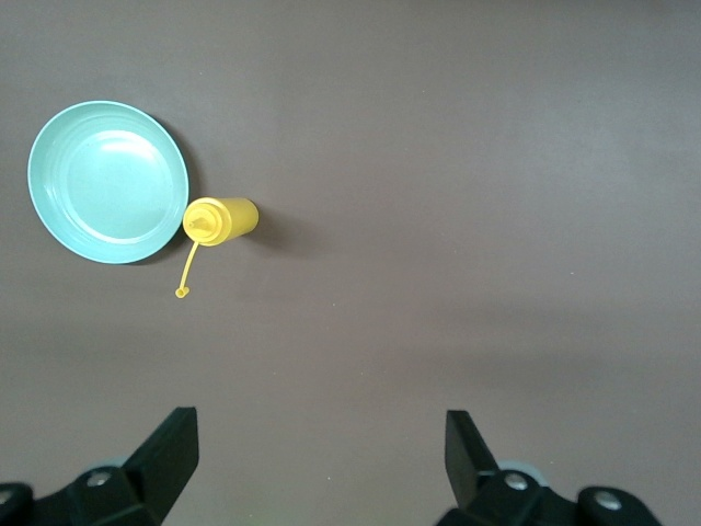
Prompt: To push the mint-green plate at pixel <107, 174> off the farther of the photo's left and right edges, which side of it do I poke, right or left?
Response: left

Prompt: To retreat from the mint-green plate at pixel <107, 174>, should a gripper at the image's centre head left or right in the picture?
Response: right

